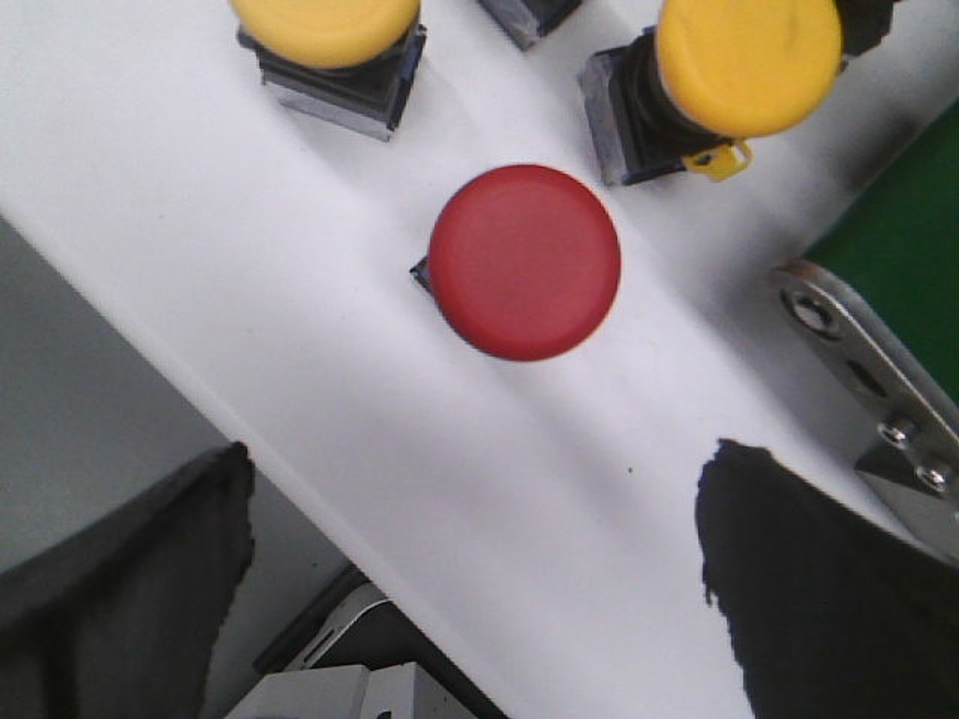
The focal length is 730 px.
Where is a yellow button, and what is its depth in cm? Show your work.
Pixel: (746, 66)
Edge pixels: (660, 68), (838, 68)
Size in the image = 838 - 660 = 178 px
Actual size ≈ 3.7 cm
Distance = focal length · actual size / size in the image = 730 · 3.7 / 178 = 15.2 cm
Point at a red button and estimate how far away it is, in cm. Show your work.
Pixel: (525, 246)
Edge pixels: (449, 322), (599, 202)
Size in the image = √((599 - 449)² + (322 - 202)²) = 192 px
Actual size ≈ 3.7 cm
Distance = focal length · actual size / size in the image = 730 · 3.7 / 192 = 14.1 cm
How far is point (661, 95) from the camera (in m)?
0.165
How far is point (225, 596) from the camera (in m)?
0.107
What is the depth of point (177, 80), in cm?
20.6
